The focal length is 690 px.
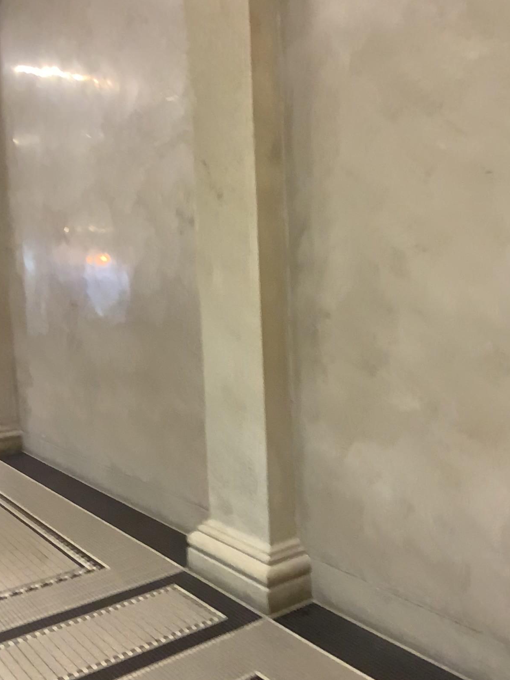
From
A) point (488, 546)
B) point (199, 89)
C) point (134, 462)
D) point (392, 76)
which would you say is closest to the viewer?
point (488, 546)

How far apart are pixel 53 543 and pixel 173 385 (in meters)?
1.21

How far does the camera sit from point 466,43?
2398mm

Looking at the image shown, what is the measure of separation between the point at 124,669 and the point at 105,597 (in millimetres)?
706

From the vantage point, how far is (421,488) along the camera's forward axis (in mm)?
2729

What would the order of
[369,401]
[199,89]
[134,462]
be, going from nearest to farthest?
[369,401], [199,89], [134,462]

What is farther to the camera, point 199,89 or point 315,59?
point 199,89

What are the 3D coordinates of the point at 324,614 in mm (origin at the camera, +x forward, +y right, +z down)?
(3194, 327, 1287)

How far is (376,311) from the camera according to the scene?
2.85 meters

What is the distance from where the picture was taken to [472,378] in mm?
2488

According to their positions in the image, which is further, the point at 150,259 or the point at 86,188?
the point at 86,188

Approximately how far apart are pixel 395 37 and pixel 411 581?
2.18 m

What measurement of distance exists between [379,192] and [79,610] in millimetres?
2421

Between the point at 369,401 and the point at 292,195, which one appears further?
the point at 292,195

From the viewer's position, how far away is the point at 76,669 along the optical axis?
111 inches

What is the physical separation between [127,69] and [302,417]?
2574mm

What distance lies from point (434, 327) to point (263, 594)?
1.56m

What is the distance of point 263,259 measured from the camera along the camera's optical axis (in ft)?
10.5

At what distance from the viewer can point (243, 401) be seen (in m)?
3.35

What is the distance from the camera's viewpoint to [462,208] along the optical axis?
246 centimetres

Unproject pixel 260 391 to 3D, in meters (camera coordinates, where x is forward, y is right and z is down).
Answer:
(3.24, 0.02, 0.24)

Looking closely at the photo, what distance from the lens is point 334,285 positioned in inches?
120

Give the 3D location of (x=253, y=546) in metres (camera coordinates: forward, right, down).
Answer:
(3.36, -0.01, 1.01)
